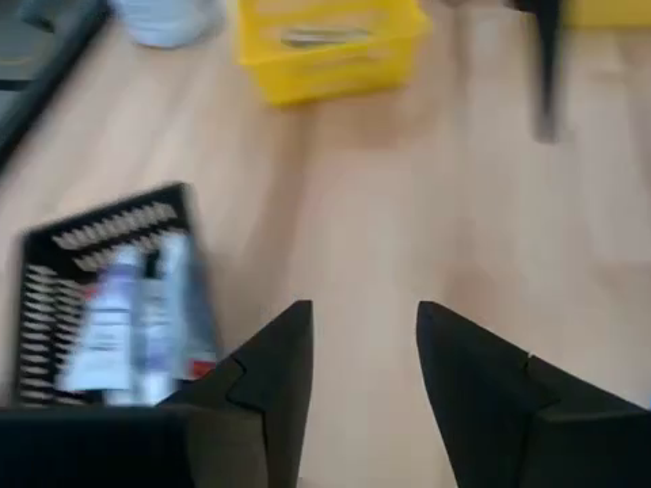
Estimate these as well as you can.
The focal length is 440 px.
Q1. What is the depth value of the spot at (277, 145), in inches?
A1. Around 14.6 inches.

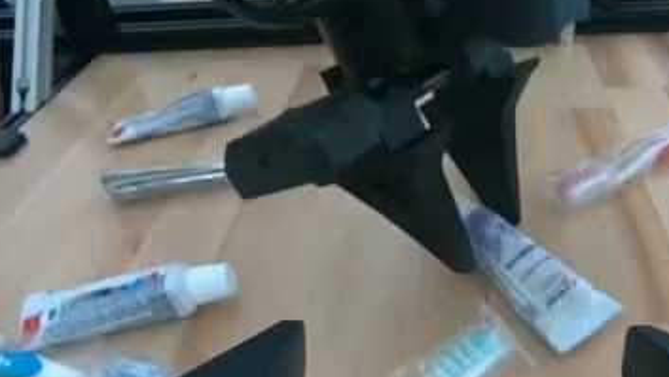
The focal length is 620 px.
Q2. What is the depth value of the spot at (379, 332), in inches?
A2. Around 10.6 inches.

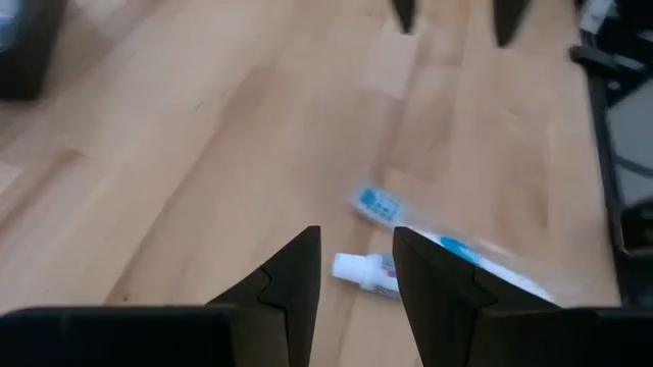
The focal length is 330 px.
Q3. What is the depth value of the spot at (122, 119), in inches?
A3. Around 9.6 inches.

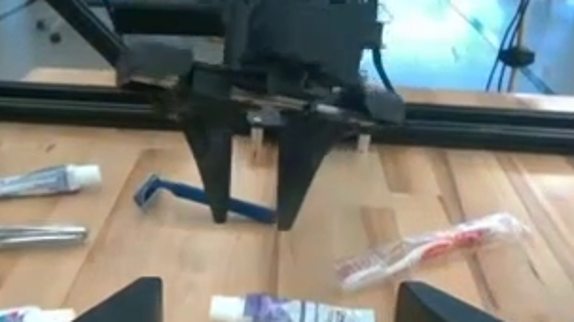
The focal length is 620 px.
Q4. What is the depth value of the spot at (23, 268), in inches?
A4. Around 16.2 inches.

